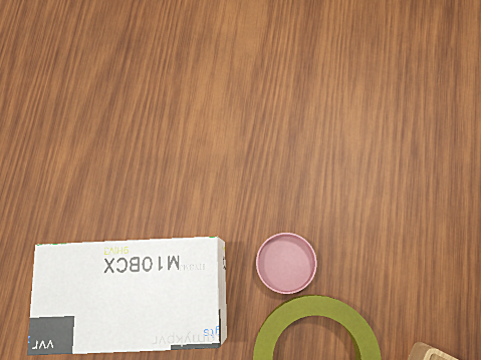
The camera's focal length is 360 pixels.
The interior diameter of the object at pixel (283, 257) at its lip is 5 cm.
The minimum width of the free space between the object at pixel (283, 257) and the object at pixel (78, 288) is 3 cm.
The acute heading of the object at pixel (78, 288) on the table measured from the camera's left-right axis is 2°.
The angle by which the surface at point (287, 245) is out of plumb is 90°.
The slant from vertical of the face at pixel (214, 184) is 90°.
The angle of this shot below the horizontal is 74°.
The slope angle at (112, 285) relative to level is 0°.
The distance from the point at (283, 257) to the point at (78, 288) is 18 cm.
